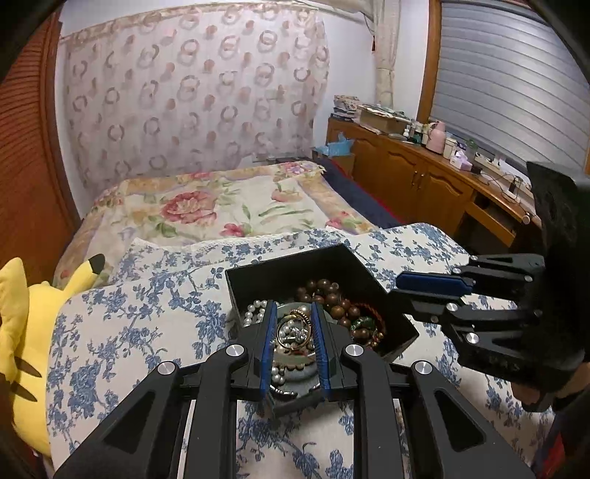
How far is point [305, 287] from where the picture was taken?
~24.8 cm.

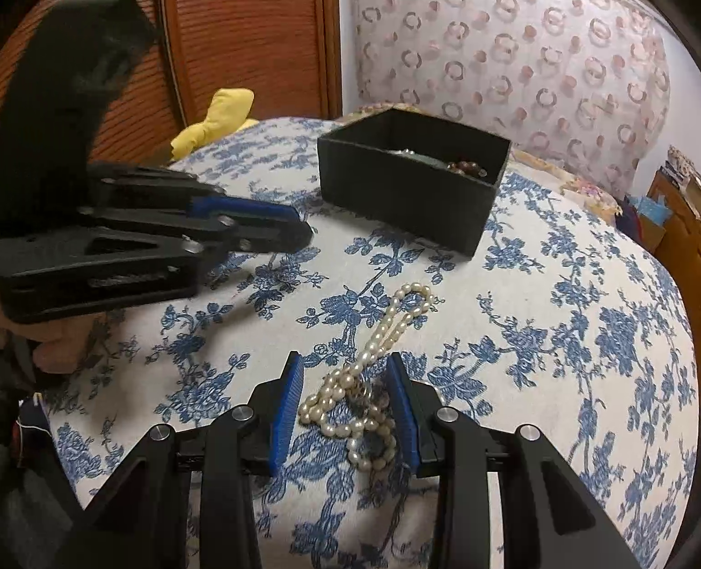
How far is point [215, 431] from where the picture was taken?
~6.3 cm.

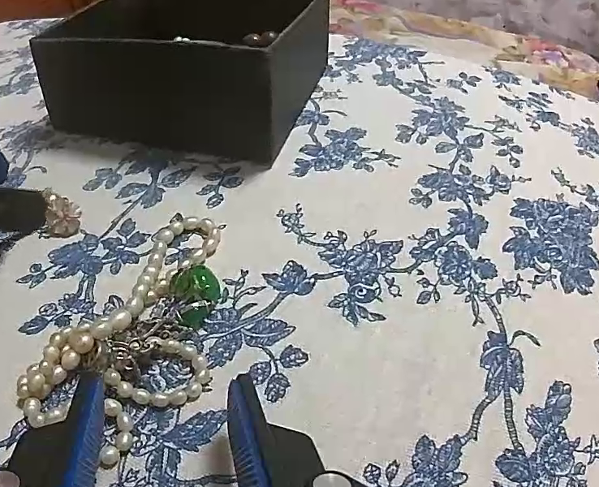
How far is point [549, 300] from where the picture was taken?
~18.0 cm.

